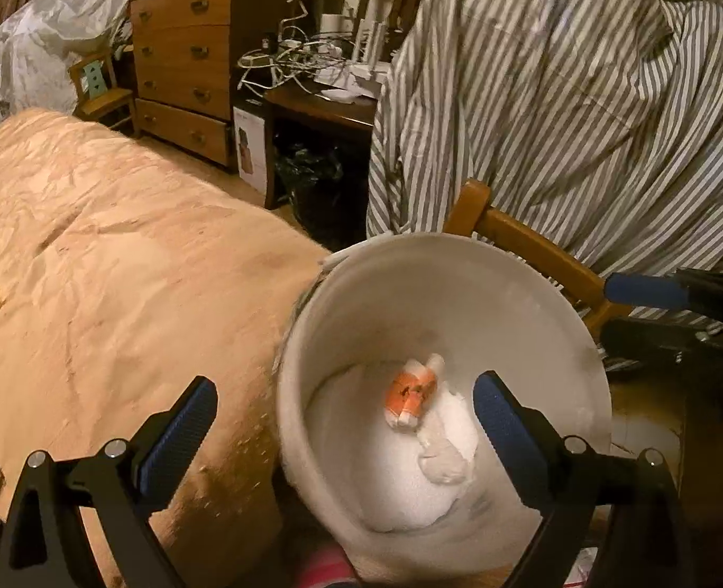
- lens-to-point at (511, 143) distance (cm): 53.1
- lens-to-point at (114, 184) distance (cm): 27.3
- lens-to-point at (501, 425) distance (cm): 8.8
